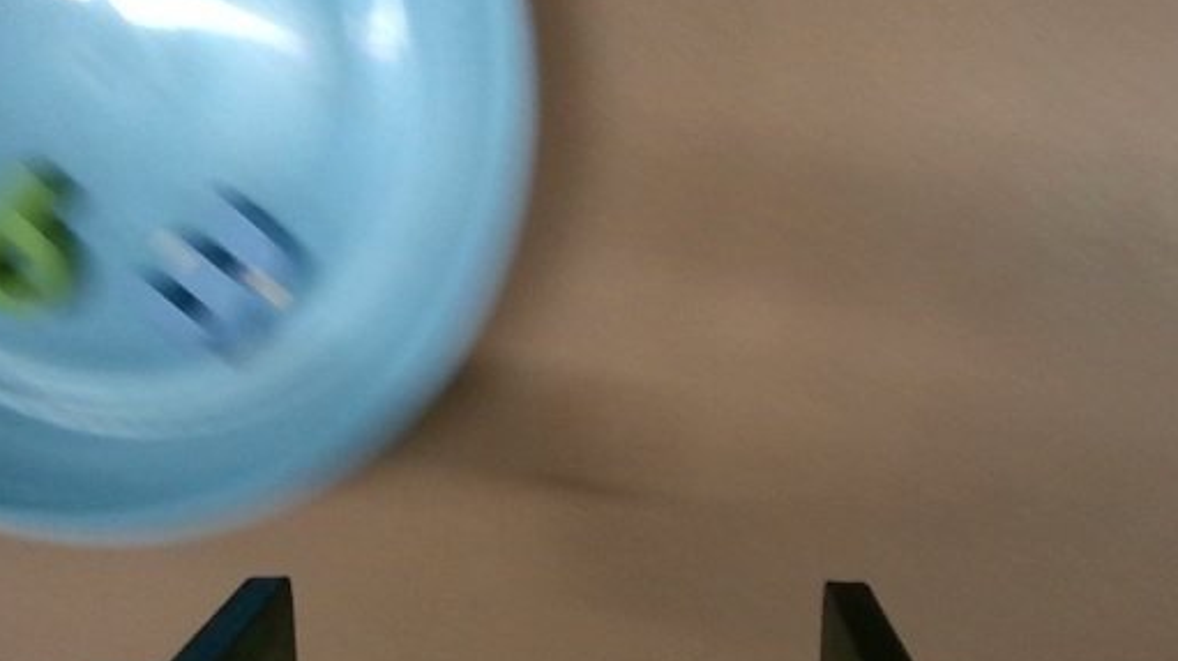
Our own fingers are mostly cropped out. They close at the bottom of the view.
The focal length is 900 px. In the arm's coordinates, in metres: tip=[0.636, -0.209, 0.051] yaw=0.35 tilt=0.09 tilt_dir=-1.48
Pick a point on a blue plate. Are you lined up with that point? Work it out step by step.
Blue plate: at (204, 70)
Spot straight below the gripper: (576, 507)
Offset right in the picture ≈ -0.079 m
Offset up in the picture ≈ 0.105 m
Picture right, in the arm's axes = (cos(yaw), sin(yaw)) = (cos(0.35), sin(0.35)) = (0.939, 0.343)
Picture up, in the arm's axes = (-sin(yaw), cos(yaw)) = (-0.343, 0.939)
Move = offset right · picture right + offset up · picture up = -0.079 · (0.939, 0.343) + 0.105 · (-0.343, 0.939) = (-0.110, 0.071) m
Target = tip + move = (0.636, -0.209) + (-0.110, 0.071) = (0.526, -0.138) m
Distance to move = √((-0.110)² + 0.071²) = 0.131 m
Lined up (within 0.02 m)? 0.131 ≥ 0.02, so no
